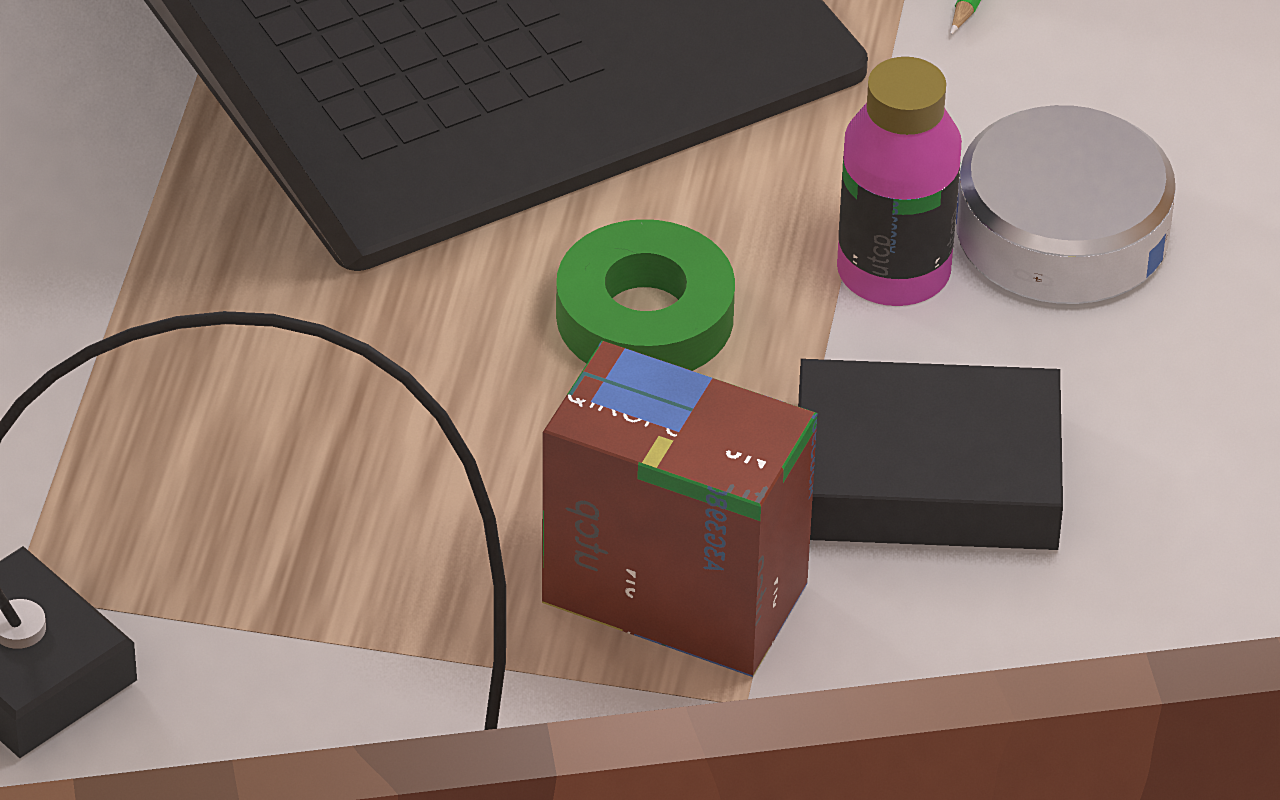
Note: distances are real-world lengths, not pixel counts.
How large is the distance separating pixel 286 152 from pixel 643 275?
156 millimetres

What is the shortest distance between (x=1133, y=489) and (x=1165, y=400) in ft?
0.163

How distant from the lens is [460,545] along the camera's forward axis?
78.20 inches

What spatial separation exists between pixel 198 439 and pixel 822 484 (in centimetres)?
24.2

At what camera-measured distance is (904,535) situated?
1.986 meters

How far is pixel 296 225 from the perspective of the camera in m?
2.103

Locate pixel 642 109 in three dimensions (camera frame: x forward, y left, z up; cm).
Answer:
(213.6, -0.1, 11.7)

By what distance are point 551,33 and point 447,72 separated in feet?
0.159

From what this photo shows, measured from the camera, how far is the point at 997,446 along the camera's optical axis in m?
1.991

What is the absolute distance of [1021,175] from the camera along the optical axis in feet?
6.824

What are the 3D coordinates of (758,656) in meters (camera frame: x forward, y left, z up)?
(1.940, -0.043, -0.094)

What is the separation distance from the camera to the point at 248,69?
2148mm

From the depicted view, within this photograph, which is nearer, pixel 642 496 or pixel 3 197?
pixel 642 496

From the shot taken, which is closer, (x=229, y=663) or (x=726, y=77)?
(x=229, y=663)

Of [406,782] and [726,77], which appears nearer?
[406,782]

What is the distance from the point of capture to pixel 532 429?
202.8cm

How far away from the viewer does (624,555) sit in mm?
1927

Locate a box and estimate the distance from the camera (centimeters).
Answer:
[935,453], 198.8 centimeters
